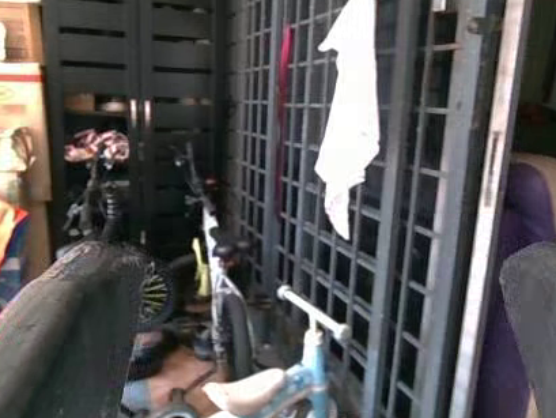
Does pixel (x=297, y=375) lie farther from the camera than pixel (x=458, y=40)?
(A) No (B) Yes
B
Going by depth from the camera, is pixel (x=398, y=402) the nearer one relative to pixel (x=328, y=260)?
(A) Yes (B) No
A
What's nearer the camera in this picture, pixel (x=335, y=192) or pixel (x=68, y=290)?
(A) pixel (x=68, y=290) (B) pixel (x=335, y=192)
A
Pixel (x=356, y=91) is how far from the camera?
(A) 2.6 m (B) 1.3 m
B
